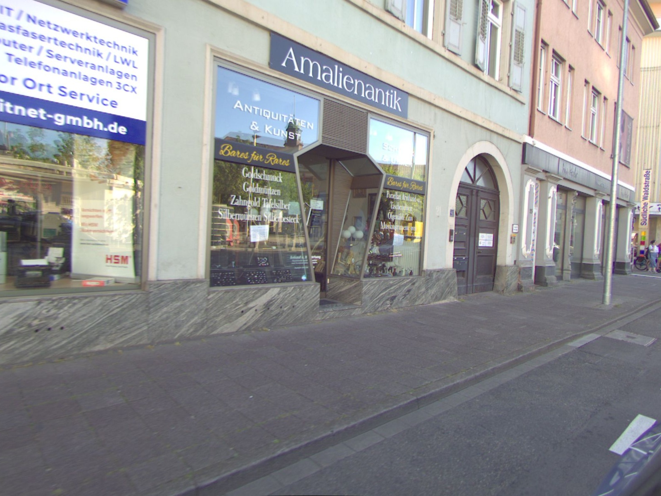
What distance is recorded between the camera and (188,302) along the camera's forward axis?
15.5 feet

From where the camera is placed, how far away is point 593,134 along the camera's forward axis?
15602 mm

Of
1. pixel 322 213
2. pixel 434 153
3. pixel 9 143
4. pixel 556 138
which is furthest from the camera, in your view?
pixel 556 138

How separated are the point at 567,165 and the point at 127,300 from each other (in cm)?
1320

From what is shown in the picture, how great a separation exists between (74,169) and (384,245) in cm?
602

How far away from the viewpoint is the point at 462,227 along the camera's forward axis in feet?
31.3

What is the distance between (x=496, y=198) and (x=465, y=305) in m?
3.71

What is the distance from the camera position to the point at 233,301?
512 centimetres

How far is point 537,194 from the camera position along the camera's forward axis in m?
12.1

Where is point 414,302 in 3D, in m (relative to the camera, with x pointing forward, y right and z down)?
(7.85, 1.60, 0.99)

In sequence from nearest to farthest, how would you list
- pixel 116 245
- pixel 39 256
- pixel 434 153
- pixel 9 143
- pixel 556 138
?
pixel 39 256 → pixel 116 245 → pixel 434 153 → pixel 9 143 → pixel 556 138

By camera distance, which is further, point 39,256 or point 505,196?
point 505,196

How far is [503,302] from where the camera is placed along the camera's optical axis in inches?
350

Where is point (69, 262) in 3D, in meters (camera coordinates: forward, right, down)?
(4.35, -2.85, 0.15)

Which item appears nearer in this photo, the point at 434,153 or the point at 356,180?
the point at 356,180

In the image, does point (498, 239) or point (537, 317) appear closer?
point (537, 317)

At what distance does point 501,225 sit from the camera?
10.8 meters

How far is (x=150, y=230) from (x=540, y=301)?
833 centimetres

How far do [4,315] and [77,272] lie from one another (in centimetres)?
111

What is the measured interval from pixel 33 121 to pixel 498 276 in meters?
10.2

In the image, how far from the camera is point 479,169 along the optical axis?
10.1m

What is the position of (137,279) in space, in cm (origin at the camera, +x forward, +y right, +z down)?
(449, -216, 34)

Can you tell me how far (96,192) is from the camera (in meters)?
4.52
